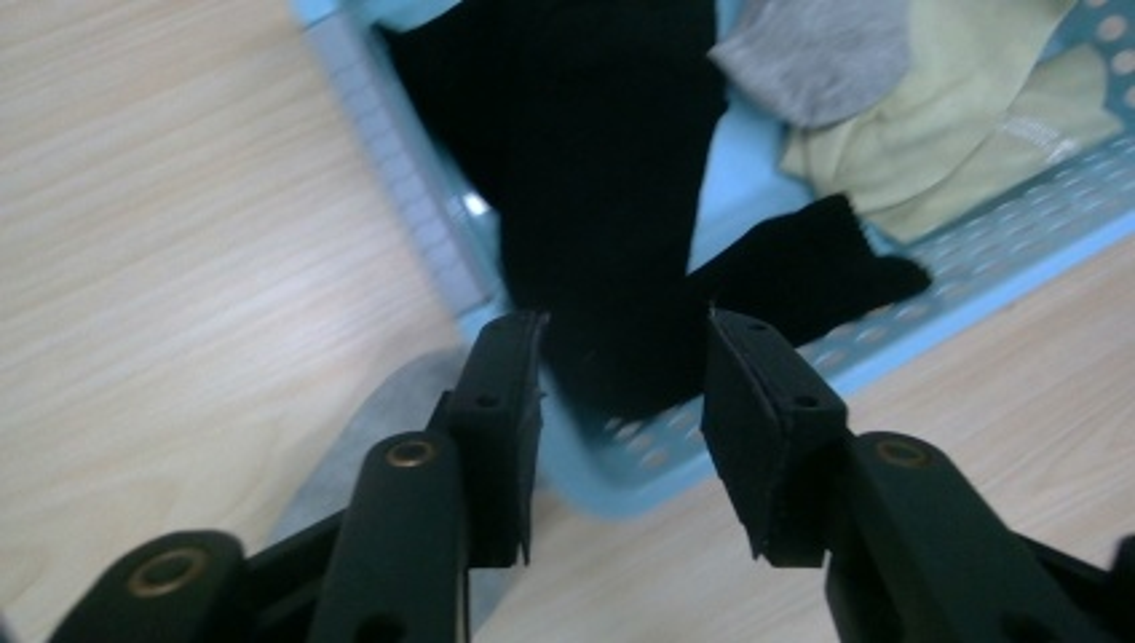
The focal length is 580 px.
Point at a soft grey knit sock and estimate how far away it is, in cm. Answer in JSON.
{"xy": [815, 54], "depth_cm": 21.7}
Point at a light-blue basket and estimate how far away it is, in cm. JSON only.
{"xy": [617, 467], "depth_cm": 16.7}
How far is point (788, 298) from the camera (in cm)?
21.2
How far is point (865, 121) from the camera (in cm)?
23.3
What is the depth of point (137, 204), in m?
0.209
